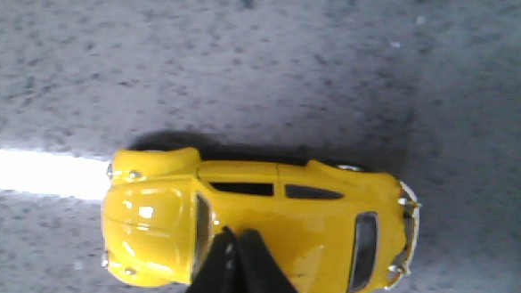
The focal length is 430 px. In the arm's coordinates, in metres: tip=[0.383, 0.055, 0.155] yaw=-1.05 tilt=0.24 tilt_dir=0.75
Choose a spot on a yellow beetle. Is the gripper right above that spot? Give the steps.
Yellow beetle: pixel (337, 227)
Spot straight below the gripper: (247, 217)
Gap right in the image ≈ 0.028 m
Gap up in the image ≈ 0.007 m (measured in the arm's xy plane; from this camera angle, the point appears below the landing spot)
Image right, in the arm's axes = (cos(yaw), sin(yaw)) = (cos(-1.05), sin(-1.05)) = (0.498, -0.867)
Image up, in the arm's axes = (-sin(yaw), cos(yaw)) = (0.867, 0.498)
Move = gap right · image right + gap up · image up = 0.028 · (0.498, -0.867) + 0.007 · (0.867, 0.498) = (0.020, -0.021) m
Goal = tip + move = (0.383, 0.055) + (0.020, -0.021) = (0.403, 0.034) m
Length of the move = √(0.020² + (-0.021)²) = 0.029 m
Lined up (within 0.02 m)? 0.029 ≥ 0.02, so no
